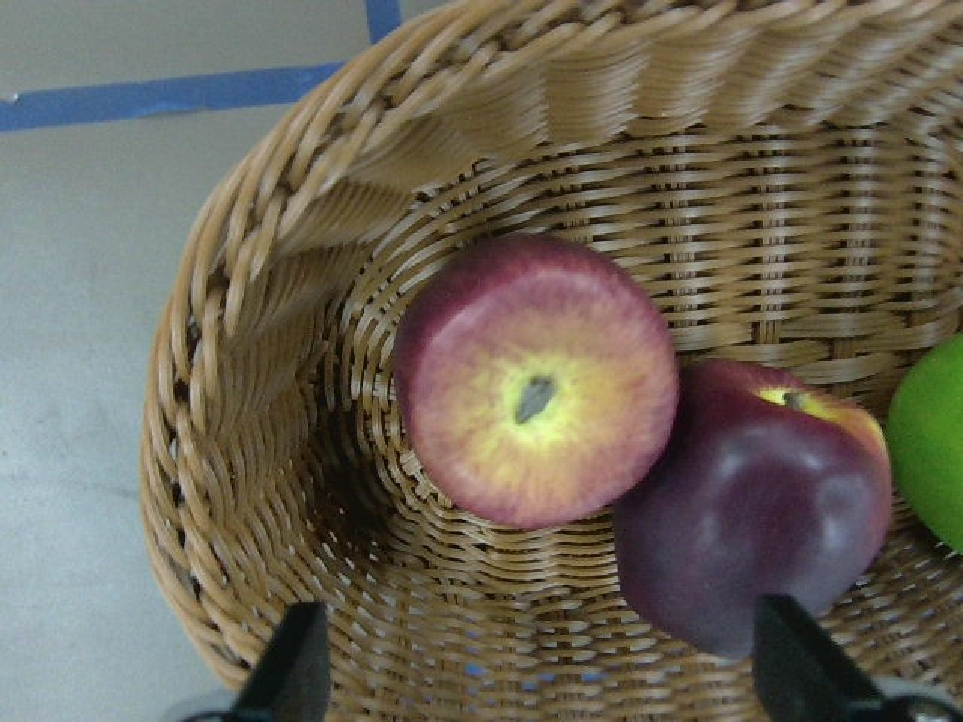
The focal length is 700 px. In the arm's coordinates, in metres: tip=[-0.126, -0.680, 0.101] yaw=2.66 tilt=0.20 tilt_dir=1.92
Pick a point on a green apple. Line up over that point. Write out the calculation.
Green apple: pixel (924, 421)
Going straight down, the gripper lands at: (479, 461)
Error right in the picture ≈ 0.141 m
Error up in the picture ≈ 0.017 m
Picture right, in the arm's axes = (cos(yaw), sin(yaw)) = (cos(2.66), sin(2.66)) = (-0.886, 0.463)
Picture up, in the arm's axes = (-sin(yaw), cos(yaw)) = (-0.463, -0.886)
Move = error right × picture right + error up × picture up = 0.141 × (-0.886, 0.463) + 0.017 × (-0.463, -0.886) = (-0.133, 0.050) m
Goal = tip + move = (-0.126, -0.680) + (-0.133, 0.050) = (-0.259, -0.630) m
Distance to move = √((-0.133)² + 0.050²) = 0.142 m
Lined up to begin with (within 0.02 m)? 0.142 ≥ 0.02, so no
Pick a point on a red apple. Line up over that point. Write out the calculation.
Red apple: pixel (536, 375)
Going straight down, the gripper lands at: (479, 461)
Error right in the picture ≈ 0.007 m
Error up in the picture ≈ 0.050 m
Picture right, in the arm's axes = (cos(yaw), sin(yaw)) = (cos(2.66), sin(2.66)) = (-0.886, 0.463)
Picture up, in the arm's axes = (-sin(yaw), cos(yaw)) = (-0.463, -0.886)
Move = error right × picture right + error up × picture up = 0.007 × (-0.886, 0.463) + 0.050 × (-0.463, -0.886) = (-0.029, -0.041) m
Goal = tip + move = (-0.126, -0.680) + (-0.029, -0.041) = (-0.155, -0.721) m
Distance to move = √((-0.029)² + (-0.041)²) = 0.050 m
Lined up to begin with (within 0.02 m)? 0.050 ≥ 0.02, so no
